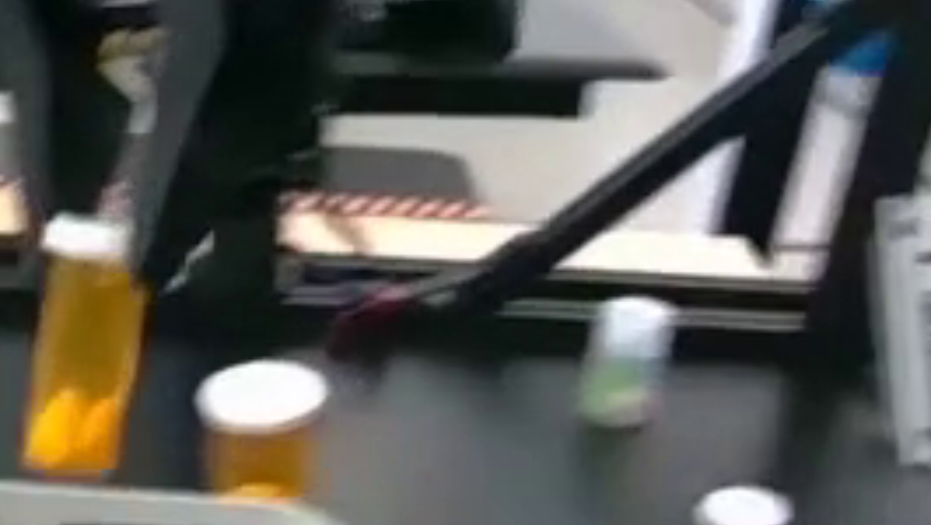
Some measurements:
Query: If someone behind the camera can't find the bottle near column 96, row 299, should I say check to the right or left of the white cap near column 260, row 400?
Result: left
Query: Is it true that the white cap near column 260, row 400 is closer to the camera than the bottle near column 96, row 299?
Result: no
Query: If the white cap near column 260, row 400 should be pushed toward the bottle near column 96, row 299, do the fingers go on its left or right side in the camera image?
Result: right
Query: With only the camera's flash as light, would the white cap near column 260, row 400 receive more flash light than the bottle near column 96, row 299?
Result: no
